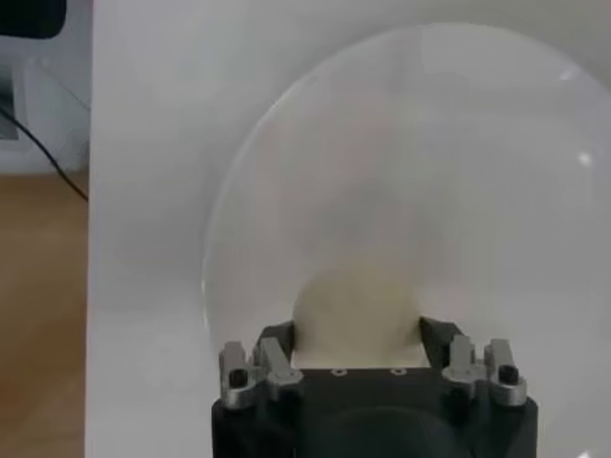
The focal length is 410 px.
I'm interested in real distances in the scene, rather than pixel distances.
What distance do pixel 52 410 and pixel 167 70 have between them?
1.130 m

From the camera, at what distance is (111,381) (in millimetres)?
271

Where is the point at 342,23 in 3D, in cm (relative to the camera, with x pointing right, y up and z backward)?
(2.5, 13.4, -26.9)

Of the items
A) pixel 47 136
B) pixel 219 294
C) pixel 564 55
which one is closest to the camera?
pixel 219 294

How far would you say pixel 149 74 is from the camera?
0.262m

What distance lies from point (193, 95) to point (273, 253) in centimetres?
11.0

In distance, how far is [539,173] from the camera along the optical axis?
276 millimetres

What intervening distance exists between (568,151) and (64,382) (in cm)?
121.0

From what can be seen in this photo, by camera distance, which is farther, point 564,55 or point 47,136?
point 47,136

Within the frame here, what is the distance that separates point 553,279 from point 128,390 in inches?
11.79

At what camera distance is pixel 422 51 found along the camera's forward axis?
0.812ft

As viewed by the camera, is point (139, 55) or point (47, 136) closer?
point (139, 55)

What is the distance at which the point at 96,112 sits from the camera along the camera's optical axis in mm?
262

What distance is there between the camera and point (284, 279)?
0.267 metres

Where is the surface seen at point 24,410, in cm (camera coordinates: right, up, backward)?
(-69.6, -45.1, -108.0)

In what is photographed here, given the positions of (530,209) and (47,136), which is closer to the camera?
(530,209)

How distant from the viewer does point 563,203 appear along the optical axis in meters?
0.279

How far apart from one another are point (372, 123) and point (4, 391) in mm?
1221

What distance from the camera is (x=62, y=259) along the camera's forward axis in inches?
41.59

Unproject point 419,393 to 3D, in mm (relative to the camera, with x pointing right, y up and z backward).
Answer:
(42, -61, -148)

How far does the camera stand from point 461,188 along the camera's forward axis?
10.77 inches

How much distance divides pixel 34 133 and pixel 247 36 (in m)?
0.692

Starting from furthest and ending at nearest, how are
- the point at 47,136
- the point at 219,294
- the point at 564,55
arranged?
the point at 47,136, the point at 564,55, the point at 219,294
